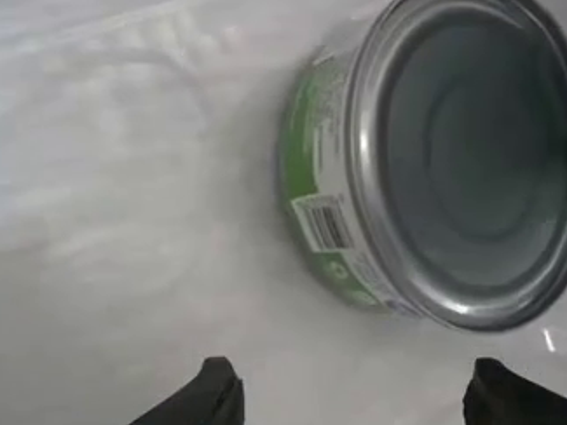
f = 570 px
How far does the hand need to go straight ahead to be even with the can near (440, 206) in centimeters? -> 3.8 cm
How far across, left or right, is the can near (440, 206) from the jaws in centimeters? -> Right by 2.3 cm
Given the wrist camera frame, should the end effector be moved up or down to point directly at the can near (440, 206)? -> Up
